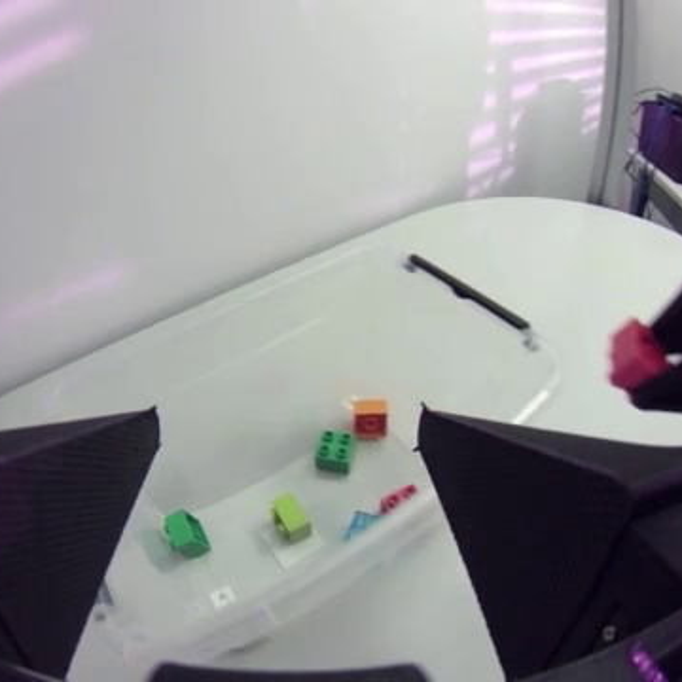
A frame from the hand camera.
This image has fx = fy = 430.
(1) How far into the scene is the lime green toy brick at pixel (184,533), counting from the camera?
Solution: 30.2 cm.
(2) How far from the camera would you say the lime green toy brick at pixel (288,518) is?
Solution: The depth is 30.7 cm.
